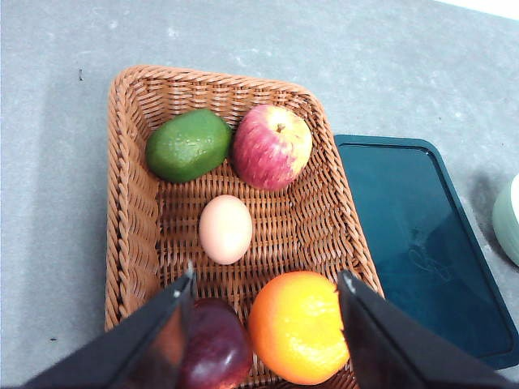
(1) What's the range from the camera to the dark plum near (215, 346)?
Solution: 22.7 centimetres.
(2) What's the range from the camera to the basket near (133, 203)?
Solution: 27.2 centimetres.
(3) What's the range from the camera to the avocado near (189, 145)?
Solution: 30.1 centimetres.
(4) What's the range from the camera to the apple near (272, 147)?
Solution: 31.0 centimetres.
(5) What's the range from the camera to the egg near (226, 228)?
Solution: 29.2 centimetres.
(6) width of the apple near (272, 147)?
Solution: Probably around 6.8 centimetres.
